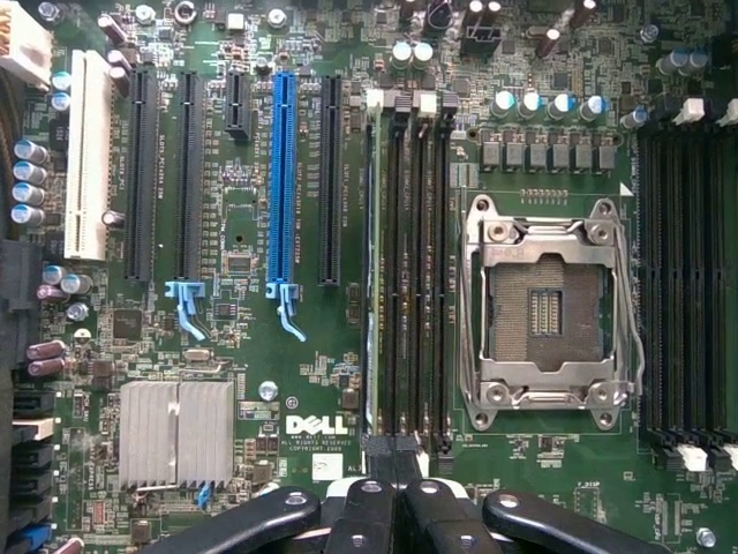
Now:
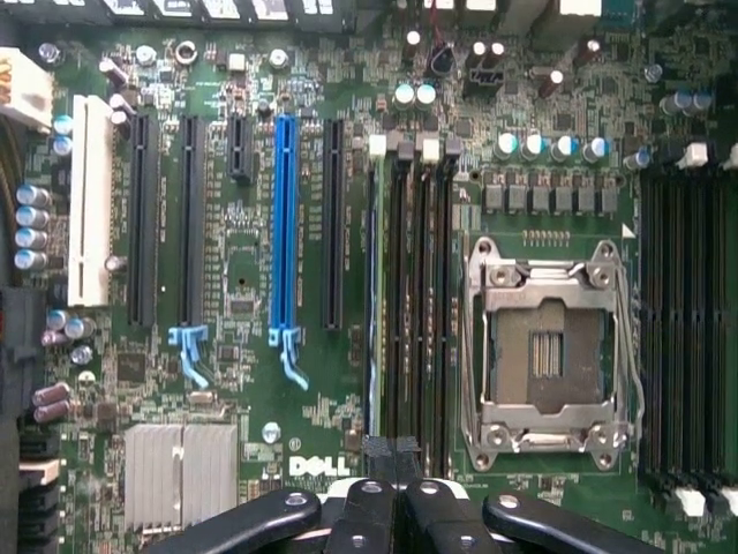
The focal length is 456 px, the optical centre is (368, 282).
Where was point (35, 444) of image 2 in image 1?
[29, 400]
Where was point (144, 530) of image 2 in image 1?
[138, 488]
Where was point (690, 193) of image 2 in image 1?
[687, 149]
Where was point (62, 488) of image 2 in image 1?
[56, 447]
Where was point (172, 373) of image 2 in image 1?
[168, 330]
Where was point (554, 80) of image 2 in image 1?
[550, 37]
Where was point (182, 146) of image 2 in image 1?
[181, 102]
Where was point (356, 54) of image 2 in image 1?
[354, 15]
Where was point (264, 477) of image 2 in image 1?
[261, 435]
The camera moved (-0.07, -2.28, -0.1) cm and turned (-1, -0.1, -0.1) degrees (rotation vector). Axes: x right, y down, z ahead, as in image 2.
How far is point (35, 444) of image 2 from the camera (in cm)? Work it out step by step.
In image 1: (29, 400)
Lens distortion: small
Without the rotation = (29, 400) rotated by (1, 0.1, 0.1) degrees = (32, 391)
Shift in y = 391 - 444 = -53 px
Pixels from centre = 391 - 282 = 109 px
Depth = (focal length × move down - pixels from centre × move ahead) / shift = (456 × (-2.28) - 109 × (-0.1)) / (-53) = (-1039.68 - (-10.9)) / (-53) = -1028.78 / (-53) = 19.4 cm
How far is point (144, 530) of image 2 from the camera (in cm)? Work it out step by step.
In image 1: (138, 488)
Lens distortion: small
Without the rotation = (138, 488) rotated by (1, 0.1, 0.1) degrees = (140, 478)
Shift in y = 478 - 530 = -52 px
Pixels from centre = 478 - 282 = 196 px
Depth = (focal length × move down - pixels from centre × move ahead) / shift = (456 × (-2.28) - 196 × (-0.1)) / (-52) = (-1039.68 - (-19.6)) / (-52) = -1020.08 / (-52) = 19.6 cm
